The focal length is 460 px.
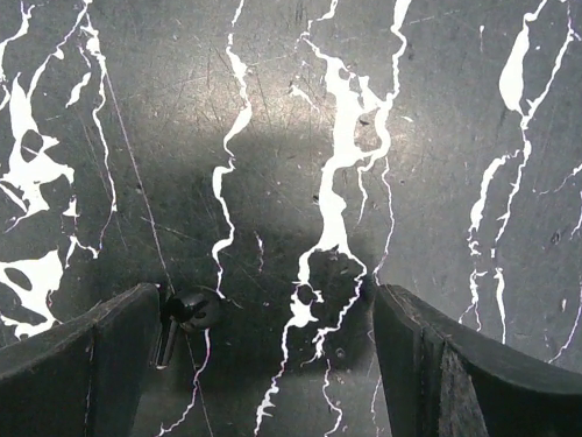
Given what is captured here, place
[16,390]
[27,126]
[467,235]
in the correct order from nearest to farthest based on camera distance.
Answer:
1. [16,390]
2. [27,126]
3. [467,235]

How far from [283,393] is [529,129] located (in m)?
0.127

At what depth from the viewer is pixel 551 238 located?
0.543 ft

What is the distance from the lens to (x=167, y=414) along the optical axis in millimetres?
158

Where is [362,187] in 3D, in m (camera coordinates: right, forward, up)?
(0.024, 0.155, 0.010)

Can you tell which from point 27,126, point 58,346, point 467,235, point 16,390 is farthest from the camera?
point 467,235

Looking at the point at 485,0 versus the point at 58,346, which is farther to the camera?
the point at 485,0

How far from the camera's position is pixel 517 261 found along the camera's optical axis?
165mm

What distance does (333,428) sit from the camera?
6.53 inches

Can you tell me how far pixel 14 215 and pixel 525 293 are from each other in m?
0.178

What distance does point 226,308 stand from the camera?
0.156m

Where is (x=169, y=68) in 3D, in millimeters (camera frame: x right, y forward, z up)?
(-38, 144, 46)

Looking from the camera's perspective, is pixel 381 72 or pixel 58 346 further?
pixel 381 72

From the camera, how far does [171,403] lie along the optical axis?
6.22 inches

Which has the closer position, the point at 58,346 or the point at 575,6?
the point at 58,346

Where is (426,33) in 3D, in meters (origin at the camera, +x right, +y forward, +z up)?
(0.044, 0.151, 0.060)

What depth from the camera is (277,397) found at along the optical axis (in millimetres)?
162

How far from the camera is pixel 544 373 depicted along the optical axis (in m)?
0.072

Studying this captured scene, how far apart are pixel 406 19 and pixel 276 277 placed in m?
0.095

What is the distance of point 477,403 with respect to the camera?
0.235ft

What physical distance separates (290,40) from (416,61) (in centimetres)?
4.2

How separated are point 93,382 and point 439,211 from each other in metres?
0.120

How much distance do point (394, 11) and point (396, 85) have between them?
0.023 metres
